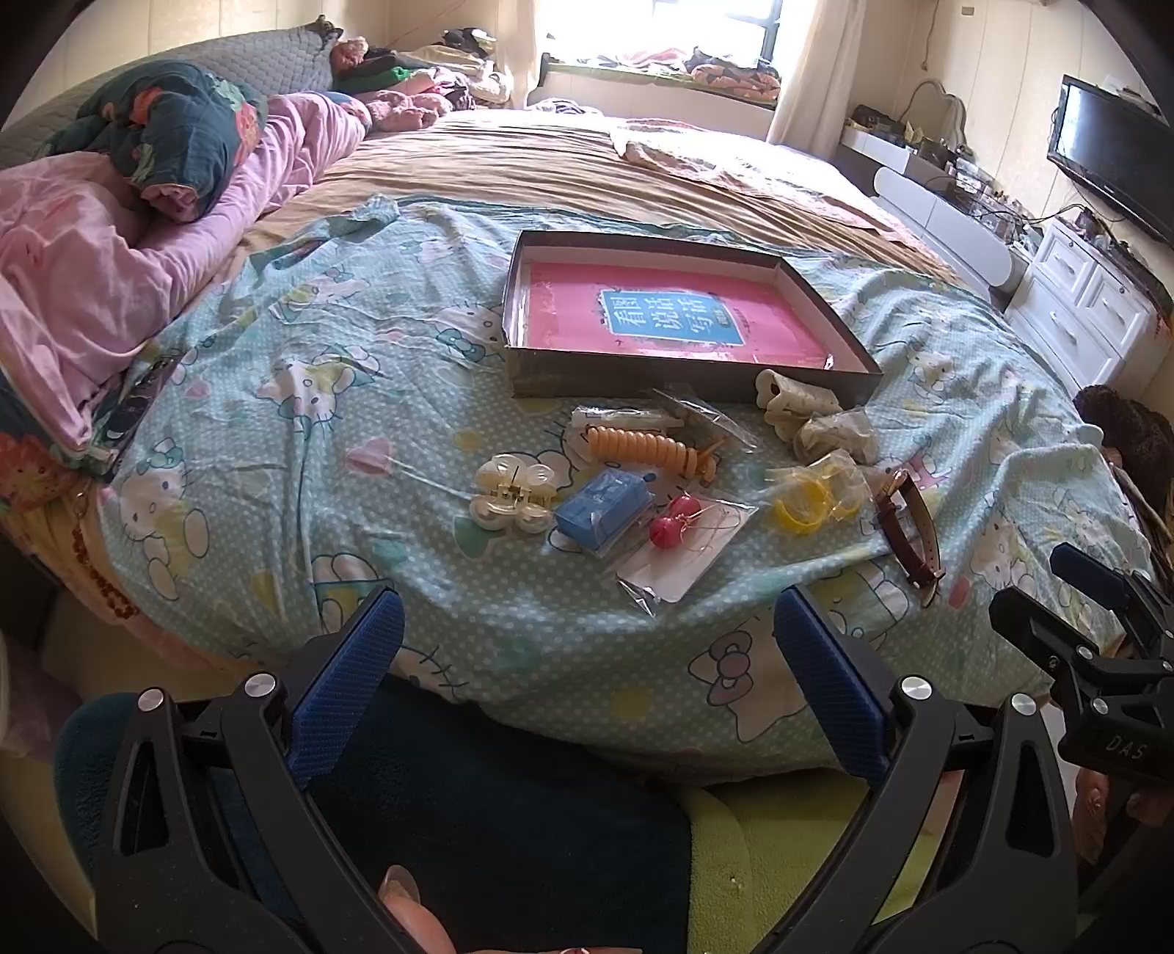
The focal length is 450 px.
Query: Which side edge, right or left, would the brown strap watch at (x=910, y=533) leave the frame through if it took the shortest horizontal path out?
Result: Right.
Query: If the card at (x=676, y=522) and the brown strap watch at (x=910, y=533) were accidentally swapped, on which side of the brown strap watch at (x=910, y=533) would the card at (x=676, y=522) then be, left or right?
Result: Right.
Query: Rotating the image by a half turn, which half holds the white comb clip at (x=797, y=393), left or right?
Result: Left.
